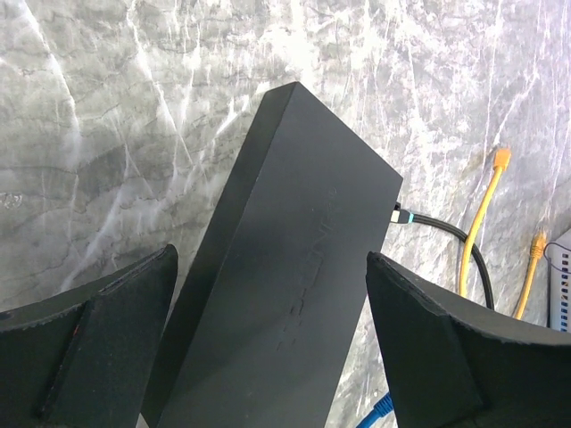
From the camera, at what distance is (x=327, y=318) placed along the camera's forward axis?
18.5cm

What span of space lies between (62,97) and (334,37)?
152 mm

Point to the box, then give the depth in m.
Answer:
(294,267), 0.167 m

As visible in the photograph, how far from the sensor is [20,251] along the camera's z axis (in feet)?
0.398

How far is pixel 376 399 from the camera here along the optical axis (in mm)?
262

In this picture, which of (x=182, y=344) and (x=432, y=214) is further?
(x=432, y=214)

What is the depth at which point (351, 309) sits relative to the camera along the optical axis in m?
0.196

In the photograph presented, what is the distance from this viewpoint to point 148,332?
0.120 metres

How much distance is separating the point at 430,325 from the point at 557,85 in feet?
1.846

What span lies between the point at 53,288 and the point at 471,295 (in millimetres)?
360

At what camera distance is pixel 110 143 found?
0.448ft

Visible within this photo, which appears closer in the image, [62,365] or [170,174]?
[62,365]

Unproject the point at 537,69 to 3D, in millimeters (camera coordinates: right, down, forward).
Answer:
(313, -182, 427)

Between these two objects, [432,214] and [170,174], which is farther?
[432,214]

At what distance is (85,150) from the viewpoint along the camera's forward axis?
13.2 cm

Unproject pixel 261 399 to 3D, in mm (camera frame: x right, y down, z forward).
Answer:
(-10, 84, 159)

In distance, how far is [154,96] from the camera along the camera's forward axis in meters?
0.146

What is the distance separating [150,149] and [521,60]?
0.434 m
